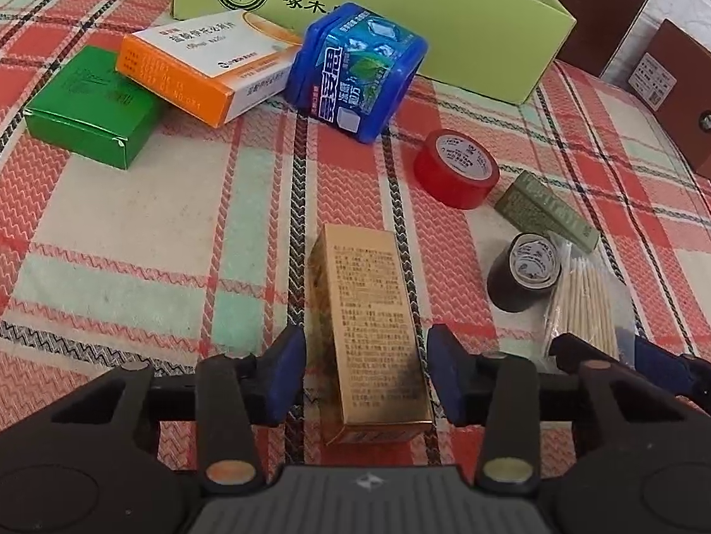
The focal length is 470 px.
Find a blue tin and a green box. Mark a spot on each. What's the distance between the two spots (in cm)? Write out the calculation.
Blue tin: pixel (355, 65), depth ~ 22.9 cm
Green box: pixel (492, 24), depth ~ 29.9 cm
Gap in the image plane ~ 10.9 cm
Depth gap = 29.9 - 22.9 = 7.0 cm
Straight-line distance = sqrt(gap in the image plane**2 + depth gap**2) = sqrt(10.9**2 + 7.0**2) = 13.0 cm
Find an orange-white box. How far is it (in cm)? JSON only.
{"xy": [218, 65], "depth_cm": 20.2}
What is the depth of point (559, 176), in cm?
31.9
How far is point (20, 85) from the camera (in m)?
0.201
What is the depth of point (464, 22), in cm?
29.7
